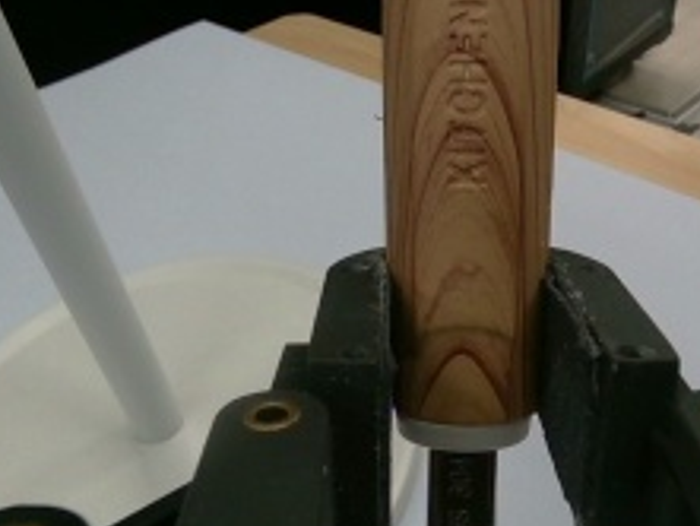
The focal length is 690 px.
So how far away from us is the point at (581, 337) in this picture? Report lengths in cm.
8.0 cm.
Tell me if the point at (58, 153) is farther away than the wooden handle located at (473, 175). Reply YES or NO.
YES.
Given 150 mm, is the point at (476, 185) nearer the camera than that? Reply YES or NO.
YES.
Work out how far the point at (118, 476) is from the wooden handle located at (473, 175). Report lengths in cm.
22.7 cm.
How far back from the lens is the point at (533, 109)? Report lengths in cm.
9.2 cm.
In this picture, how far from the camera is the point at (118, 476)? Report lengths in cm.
27.0 cm.
